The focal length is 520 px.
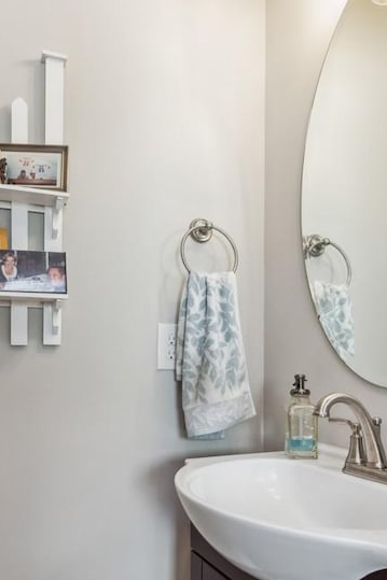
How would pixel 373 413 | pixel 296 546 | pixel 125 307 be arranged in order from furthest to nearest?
pixel 125 307 > pixel 373 413 > pixel 296 546

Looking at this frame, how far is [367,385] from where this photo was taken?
1.24 meters

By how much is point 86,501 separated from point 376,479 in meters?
0.75

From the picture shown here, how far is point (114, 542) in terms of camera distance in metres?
1.36

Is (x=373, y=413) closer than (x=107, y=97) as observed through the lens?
Yes

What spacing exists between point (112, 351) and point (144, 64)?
2.71 feet

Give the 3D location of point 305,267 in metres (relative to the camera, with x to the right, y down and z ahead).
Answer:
(0.31, -0.06, 1.48)

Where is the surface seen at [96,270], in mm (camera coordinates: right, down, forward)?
(-266, -49, 1410)

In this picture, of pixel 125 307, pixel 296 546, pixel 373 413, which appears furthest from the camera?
pixel 125 307

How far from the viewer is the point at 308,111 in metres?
1.53

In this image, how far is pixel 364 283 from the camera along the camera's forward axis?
128 centimetres

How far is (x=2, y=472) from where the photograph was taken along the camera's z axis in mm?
1247

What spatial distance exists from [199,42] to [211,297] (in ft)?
2.55

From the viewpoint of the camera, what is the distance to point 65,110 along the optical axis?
4.64ft

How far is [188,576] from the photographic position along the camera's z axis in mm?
1454

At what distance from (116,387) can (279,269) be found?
61 cm

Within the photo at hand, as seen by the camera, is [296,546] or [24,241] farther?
[24,241]

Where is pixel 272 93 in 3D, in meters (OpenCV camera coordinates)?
(0.24, -0.61, 1.71)

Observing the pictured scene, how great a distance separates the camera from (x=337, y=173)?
1404mm

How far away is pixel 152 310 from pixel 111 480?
1.62ft

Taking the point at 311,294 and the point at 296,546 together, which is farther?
the point at 311,294

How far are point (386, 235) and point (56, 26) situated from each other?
1.01 m

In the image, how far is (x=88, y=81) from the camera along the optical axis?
1454 mm
